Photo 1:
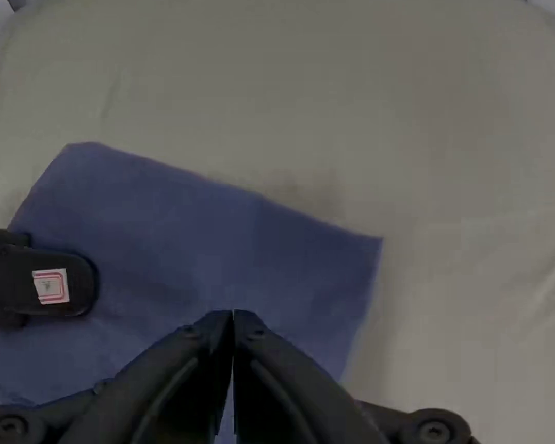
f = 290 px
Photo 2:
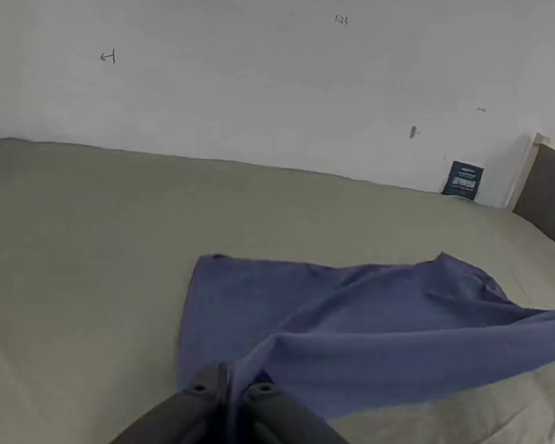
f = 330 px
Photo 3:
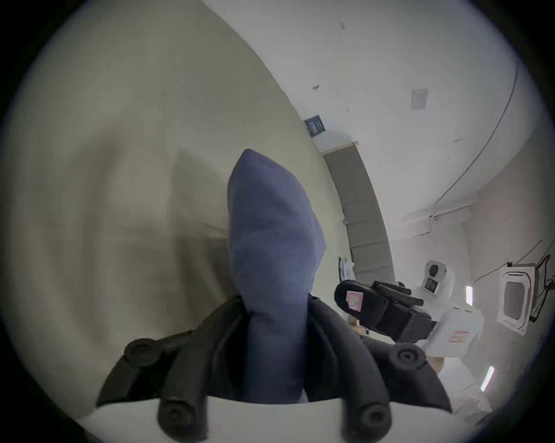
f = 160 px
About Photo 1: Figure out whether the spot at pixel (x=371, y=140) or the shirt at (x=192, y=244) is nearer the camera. The shirt at (x=192, y=244)
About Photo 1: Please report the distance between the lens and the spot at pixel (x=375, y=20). Roughly 35.6 cm
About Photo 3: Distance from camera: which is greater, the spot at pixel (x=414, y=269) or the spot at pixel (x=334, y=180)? The spot at pixel (x=414, y=269)
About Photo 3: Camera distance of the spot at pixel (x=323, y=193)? Roughly 68.9 cm
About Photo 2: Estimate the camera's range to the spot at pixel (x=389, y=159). Roughly 108.2 cm
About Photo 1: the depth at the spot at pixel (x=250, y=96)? Roughly 28.1 cm
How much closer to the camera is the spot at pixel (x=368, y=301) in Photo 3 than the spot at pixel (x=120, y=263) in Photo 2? 31.4 cm
